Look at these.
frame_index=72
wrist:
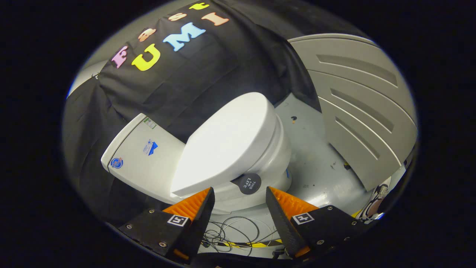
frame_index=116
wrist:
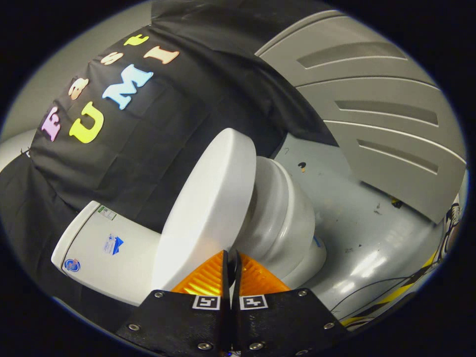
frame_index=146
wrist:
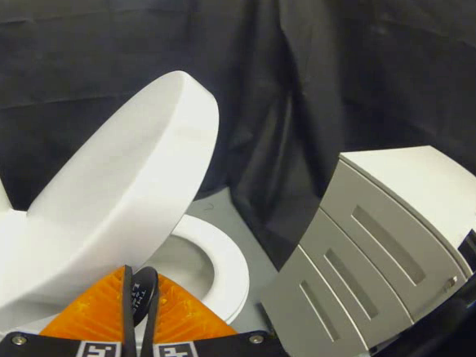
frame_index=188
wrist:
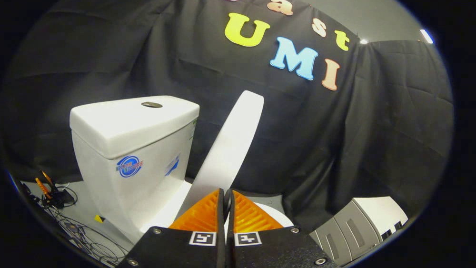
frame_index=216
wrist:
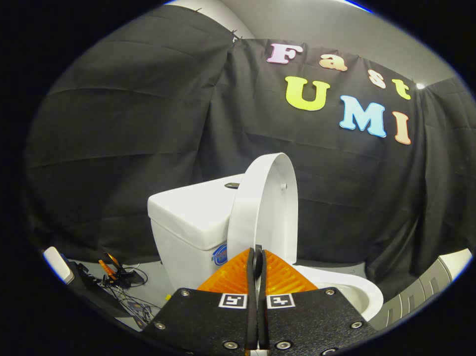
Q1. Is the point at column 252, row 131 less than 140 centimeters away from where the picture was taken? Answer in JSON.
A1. {"result": true}

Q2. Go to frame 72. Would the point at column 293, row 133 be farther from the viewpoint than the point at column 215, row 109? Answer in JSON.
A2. {"result": false}

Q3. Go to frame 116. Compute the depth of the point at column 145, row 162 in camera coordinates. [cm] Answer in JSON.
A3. {"result_cm": 91.8}

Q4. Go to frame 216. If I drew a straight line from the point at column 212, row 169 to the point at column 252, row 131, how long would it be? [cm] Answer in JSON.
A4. {"result_cm": 38.2}

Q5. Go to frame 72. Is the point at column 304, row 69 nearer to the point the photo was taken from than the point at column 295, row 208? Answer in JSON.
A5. {"result": false}

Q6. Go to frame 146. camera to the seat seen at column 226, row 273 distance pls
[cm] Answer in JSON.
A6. {"result_cm": 39.6}

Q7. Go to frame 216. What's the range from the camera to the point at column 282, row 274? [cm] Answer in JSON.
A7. {"result_cm": 9.2}

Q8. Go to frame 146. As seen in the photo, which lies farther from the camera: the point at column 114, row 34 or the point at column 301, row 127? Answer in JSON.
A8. {"result": "point at column 301, row 127"}

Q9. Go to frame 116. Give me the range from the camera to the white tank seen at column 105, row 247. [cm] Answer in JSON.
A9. {"result_cm": 28.9}

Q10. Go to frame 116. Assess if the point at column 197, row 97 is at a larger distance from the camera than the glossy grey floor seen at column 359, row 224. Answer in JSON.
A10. {"result": true}

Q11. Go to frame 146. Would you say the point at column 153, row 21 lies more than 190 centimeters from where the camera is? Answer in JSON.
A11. {"result": false}

